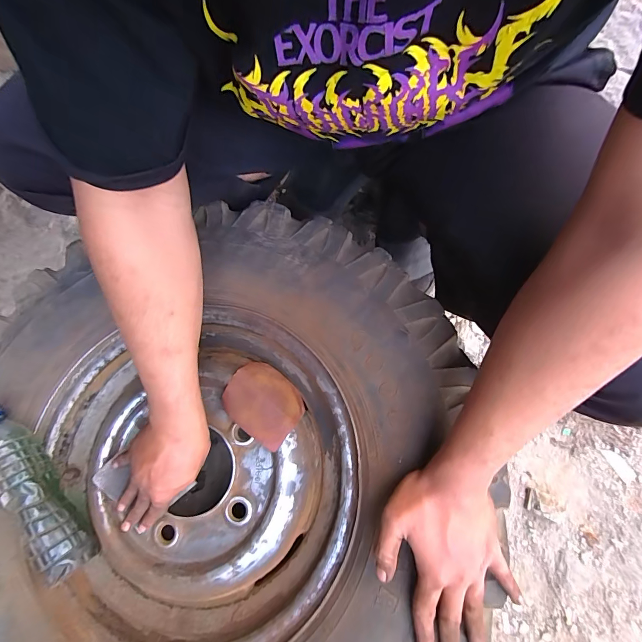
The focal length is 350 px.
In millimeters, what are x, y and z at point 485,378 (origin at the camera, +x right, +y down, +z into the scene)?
(139, 50, 290)

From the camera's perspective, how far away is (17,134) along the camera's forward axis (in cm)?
38.3

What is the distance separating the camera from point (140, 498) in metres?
0.403

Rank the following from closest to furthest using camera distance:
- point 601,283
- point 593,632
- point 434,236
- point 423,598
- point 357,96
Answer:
point 601,283
point 357,96
point 423,598
point 434,236
point 593,632

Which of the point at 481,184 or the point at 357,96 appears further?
the point at 481,184

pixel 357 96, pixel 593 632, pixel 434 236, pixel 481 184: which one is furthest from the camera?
pixel 593 632

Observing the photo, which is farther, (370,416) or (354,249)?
(354,249)

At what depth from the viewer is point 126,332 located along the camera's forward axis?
32.2 centimetres

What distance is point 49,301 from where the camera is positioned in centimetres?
48.3

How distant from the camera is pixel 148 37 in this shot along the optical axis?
0.693 feet

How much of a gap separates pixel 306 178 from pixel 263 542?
51.9 centimetres

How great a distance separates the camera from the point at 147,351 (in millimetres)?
330

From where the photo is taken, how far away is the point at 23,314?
0.489 m

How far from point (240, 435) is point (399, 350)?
0.776 feet

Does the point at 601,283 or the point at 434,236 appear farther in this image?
the point at 434,236

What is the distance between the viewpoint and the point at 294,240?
47.9 centimetres

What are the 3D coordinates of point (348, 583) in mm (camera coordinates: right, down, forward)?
(29, 283, 354)

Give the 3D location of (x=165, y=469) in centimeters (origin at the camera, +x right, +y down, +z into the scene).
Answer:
(-17.3, 16.7, 37.4)

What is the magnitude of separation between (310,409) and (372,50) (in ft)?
1.280

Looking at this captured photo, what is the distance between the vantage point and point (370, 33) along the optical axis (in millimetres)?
208

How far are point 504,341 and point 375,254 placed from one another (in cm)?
22.4

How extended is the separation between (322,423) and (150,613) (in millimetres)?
319

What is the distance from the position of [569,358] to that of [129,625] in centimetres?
55.8
